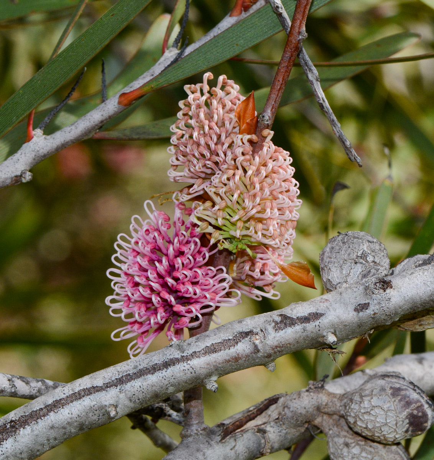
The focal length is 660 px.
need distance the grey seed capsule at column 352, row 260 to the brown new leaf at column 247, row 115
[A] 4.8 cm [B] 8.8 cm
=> [A]
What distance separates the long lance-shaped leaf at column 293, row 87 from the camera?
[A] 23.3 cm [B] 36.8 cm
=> [A]
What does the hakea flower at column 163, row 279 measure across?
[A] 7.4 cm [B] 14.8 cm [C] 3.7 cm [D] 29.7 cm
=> [C]
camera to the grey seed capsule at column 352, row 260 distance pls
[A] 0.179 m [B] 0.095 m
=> [A]
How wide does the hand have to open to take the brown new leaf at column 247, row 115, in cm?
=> 0.6 cm
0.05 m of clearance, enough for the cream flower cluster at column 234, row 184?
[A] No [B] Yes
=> [B]
